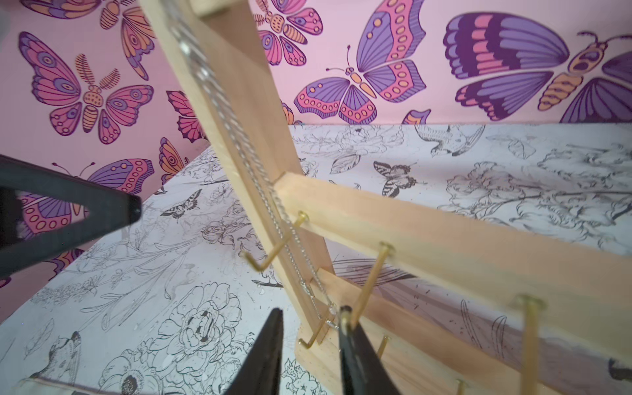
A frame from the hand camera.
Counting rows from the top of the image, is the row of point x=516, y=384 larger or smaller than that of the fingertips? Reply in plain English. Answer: The row number is larger for point x=516, y=384.
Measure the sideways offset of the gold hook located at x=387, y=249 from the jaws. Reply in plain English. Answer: For the gold hook located at x=387, y=249: 2.8 cm to the right.
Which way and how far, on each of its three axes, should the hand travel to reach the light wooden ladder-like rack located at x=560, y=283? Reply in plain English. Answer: Should be 6.2 cm to the right, 4.4 cm up and 2.2 cm back.
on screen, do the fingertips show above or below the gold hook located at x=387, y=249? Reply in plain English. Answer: The fingertips appear below the gold hook located at x=387, y=249 in the photo.
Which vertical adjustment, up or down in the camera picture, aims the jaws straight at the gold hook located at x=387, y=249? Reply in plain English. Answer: Up.
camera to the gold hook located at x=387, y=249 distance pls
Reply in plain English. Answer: About 8.4 cm.
